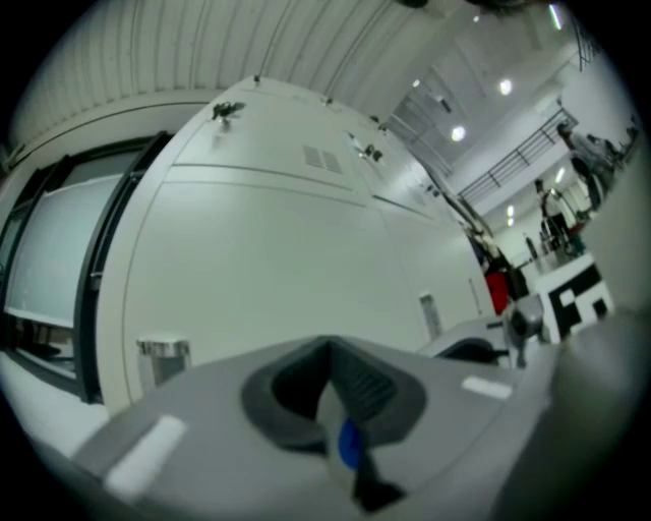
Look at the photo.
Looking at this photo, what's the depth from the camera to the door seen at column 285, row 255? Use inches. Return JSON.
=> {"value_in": 5.3}
